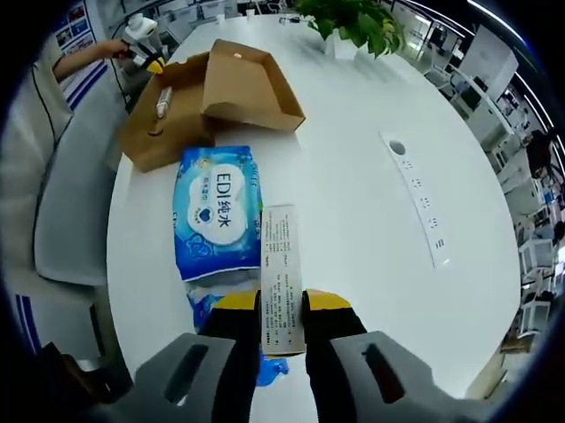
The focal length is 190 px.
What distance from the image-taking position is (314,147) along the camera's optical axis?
308mm

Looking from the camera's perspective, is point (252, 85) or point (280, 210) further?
point (252, 85)

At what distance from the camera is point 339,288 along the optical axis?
0.745ft

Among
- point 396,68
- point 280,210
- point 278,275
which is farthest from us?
point 396,68

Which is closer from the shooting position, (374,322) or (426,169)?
(374,322)

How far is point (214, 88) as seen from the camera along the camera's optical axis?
252mm

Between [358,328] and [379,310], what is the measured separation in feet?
0.66

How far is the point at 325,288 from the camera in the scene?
8.94 inches

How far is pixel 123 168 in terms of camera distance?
28.5cm

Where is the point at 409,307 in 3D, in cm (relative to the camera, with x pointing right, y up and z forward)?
(19.8, -15.0, 21.3)

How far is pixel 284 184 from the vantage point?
0.919 feet

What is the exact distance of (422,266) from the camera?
23.6 cm

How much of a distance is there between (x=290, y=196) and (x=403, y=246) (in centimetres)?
19.7

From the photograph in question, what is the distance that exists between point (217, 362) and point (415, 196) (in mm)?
365

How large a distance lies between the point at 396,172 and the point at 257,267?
294 mm

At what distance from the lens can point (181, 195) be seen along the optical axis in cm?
22.1

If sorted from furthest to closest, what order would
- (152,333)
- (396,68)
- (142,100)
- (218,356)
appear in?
(396,68)
(142,100)
(152,333)
(218,356)

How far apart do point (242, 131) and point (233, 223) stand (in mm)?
192

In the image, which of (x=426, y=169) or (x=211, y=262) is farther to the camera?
(x=426, y=169)

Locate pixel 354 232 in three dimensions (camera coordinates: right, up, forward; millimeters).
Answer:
(103, -31, 256)

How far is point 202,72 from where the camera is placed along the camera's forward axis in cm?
35.8

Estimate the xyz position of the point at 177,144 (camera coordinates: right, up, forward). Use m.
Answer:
(-0.166, 0.106, 0.248)

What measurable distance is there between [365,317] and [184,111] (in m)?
0.52
